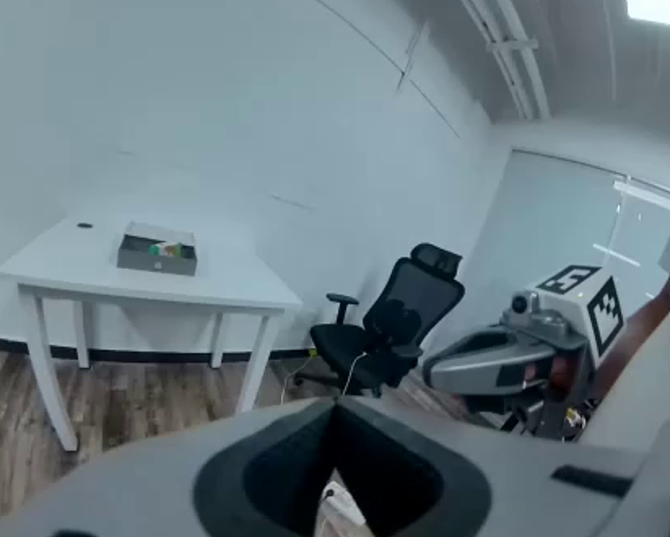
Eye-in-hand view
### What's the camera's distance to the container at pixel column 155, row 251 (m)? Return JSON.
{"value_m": 0.600}

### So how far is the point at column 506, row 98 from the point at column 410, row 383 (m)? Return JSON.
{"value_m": 2.800}

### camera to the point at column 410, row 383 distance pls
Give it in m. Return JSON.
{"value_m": 1.879}

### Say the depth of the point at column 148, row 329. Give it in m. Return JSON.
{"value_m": 1.020}

